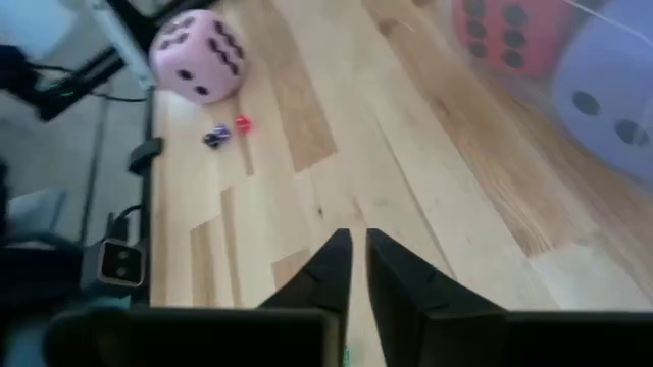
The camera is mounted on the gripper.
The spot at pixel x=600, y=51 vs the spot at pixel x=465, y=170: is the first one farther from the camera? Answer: no
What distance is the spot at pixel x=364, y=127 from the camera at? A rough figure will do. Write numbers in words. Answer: thirty centimetres
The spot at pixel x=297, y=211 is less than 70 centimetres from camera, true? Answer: yes
